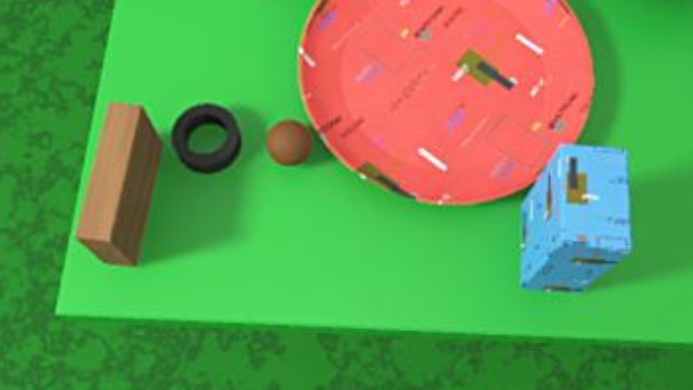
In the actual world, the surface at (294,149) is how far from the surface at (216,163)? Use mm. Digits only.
59

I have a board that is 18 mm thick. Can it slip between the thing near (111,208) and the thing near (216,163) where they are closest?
No.

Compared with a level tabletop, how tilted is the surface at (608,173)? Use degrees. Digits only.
0

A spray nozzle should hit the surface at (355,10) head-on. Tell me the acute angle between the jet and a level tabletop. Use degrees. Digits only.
70

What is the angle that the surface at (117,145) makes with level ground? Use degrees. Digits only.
0

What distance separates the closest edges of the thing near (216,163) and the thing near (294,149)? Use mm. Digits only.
21

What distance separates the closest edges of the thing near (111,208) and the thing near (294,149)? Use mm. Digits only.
79

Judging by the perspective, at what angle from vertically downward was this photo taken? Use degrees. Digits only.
18

